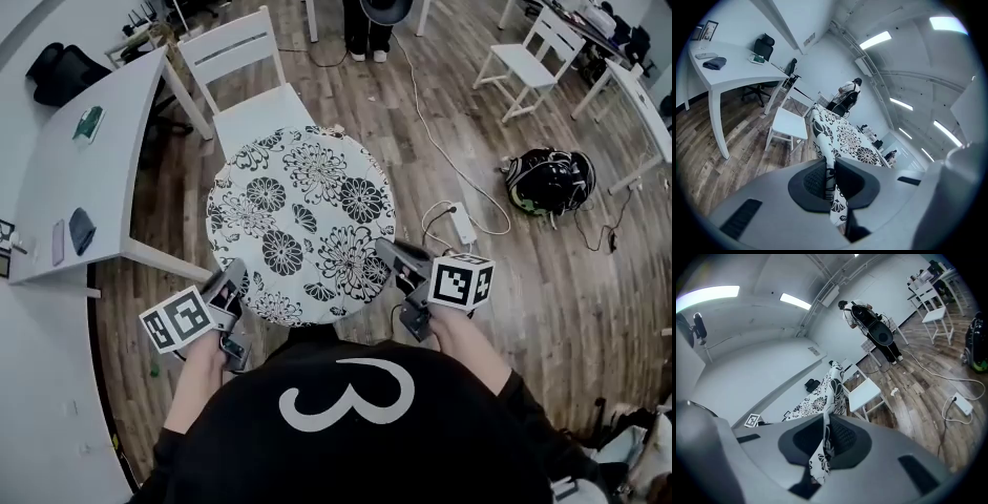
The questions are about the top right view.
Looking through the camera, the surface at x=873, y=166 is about 7.2 cm away.
